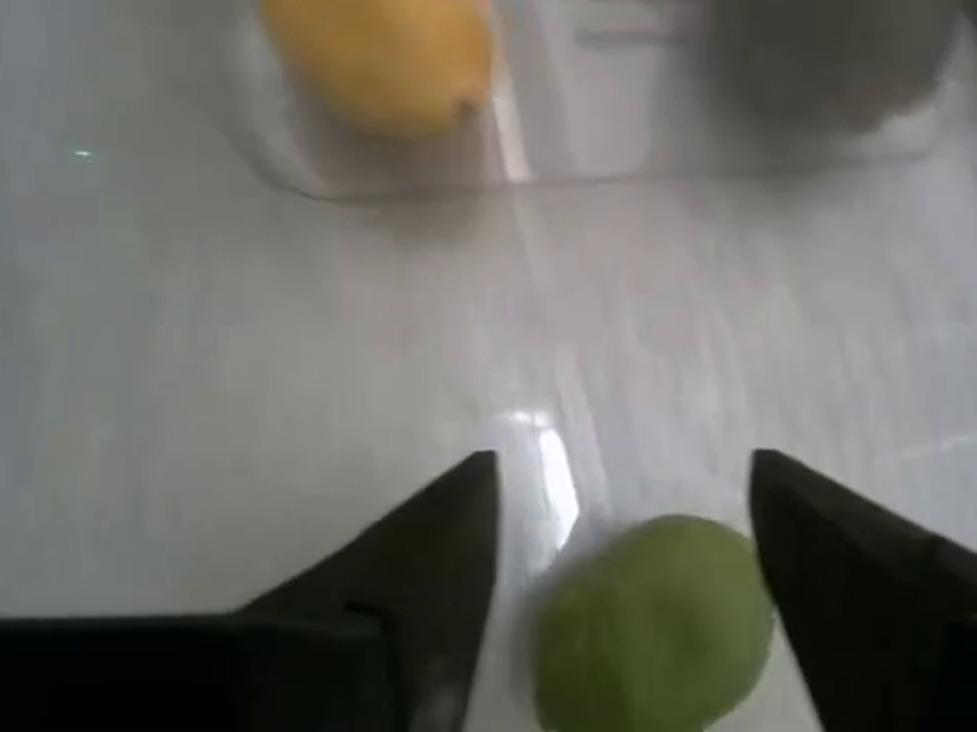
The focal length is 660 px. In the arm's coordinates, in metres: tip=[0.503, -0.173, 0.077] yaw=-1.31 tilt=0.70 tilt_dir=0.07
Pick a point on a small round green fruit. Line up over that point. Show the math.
Small round green fruit: at (656, 619)
Going straight down, the gripper lands at: (562, 525)
Gap right in the image ≈ 0.014 m
Gap up in the image ≈ -0.022 m
Image right, in the arm's axes = (cos(yaw), sin(yaw)) = (cos(-1.31), sin(-1.31)) = (0.258, -0.966)
Image up, in the arm's axes = (-sin(yaw), cos(yaw)) = (0.966, 0.258)
Move = gap right × image right + gap up × image up = 0.014 × (0.258, -0.966) + (-0.022) × (0.966, 0.258) = (-0.018, -0.019) m
Target = tip + move = (0.503, -0.173) + (-0.018, -0.019) = (0.485, -0.192) m
Length of the move = √((-0.018)² + (-0.019)²) = 0.026 m
Lined up to begin with (within 0.02 m)? 0.026 ≥ 0.02, so no
